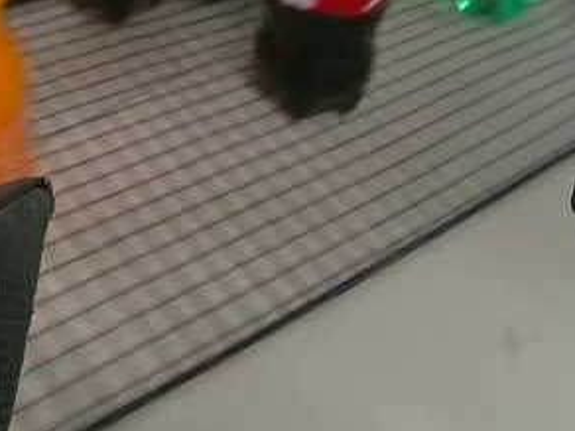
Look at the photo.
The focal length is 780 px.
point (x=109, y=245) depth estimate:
317 mm
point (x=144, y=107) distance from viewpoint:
379 mm
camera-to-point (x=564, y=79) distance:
439 mm
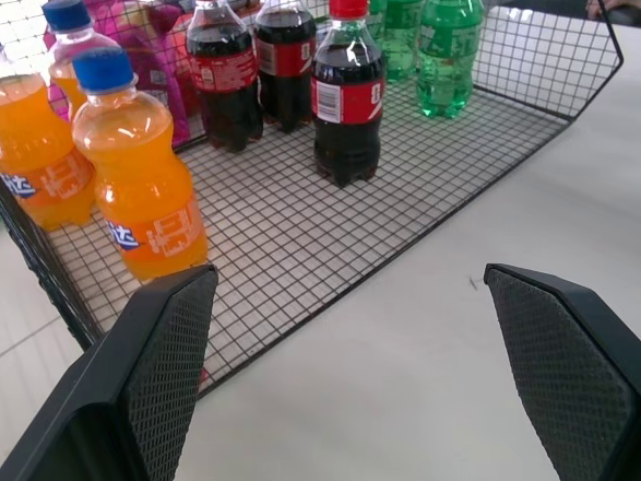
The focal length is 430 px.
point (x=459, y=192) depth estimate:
383 mm
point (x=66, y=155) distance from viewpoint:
332 mm
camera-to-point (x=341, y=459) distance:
224 mm
